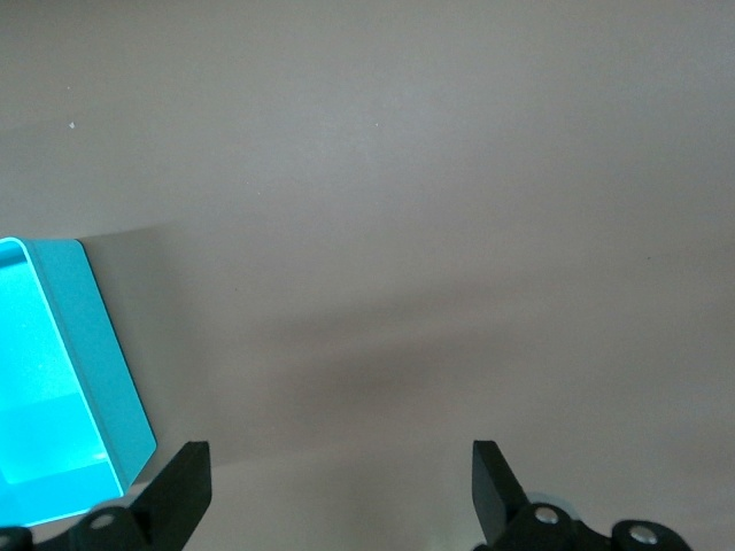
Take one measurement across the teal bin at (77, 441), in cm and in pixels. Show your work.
Real span ≈ 33.3 cm
Edges: (78, 241), (78, 513)
Span in pixels = 513 - 241 = 272 px
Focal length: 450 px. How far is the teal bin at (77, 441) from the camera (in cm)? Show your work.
Depth = focal length * real span / span in pixels = 450 * 33.3 / 272 = 55.1 cm
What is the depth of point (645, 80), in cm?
51.0
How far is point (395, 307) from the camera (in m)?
0.566
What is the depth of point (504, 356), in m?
0.577
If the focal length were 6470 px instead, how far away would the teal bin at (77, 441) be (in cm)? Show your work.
Depth = focal length * real span / span in pixels = 6470 * 33.3 / 272 = 792.1 cm
